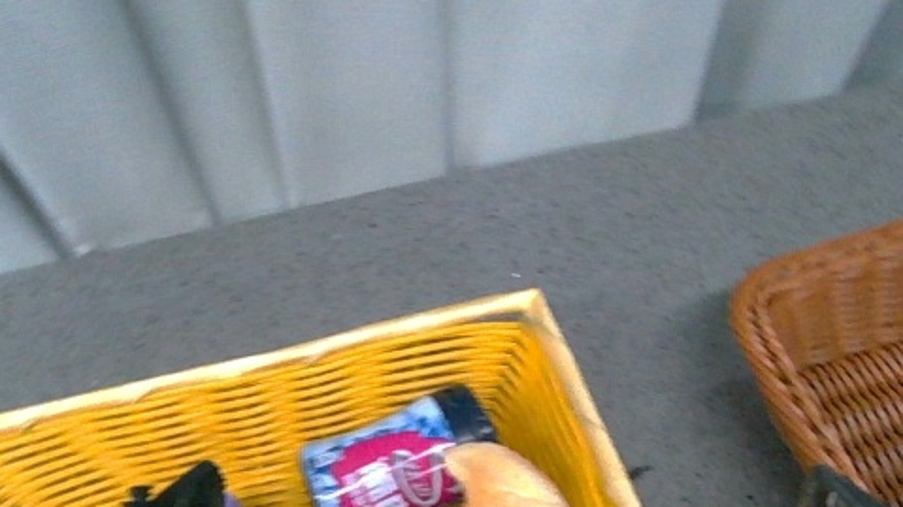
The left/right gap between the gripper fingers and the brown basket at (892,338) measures 21.8 cm right.
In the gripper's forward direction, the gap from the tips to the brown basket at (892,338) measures 24.7 cm.
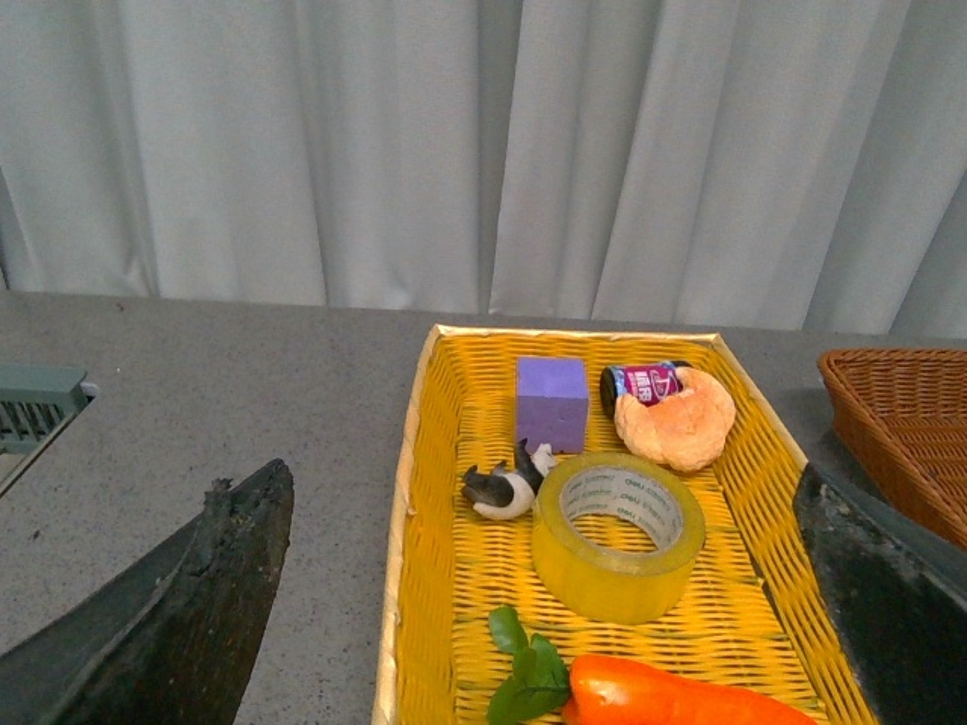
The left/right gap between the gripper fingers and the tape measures 6.6 cm right.
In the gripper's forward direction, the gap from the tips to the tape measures 16.9 cm.
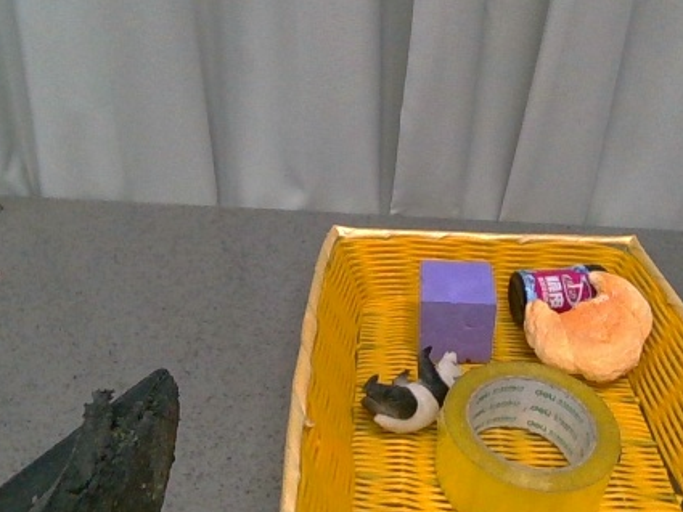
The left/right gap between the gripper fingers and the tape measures 6.7 cm right.
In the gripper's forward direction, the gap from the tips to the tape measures 17.1 cm.
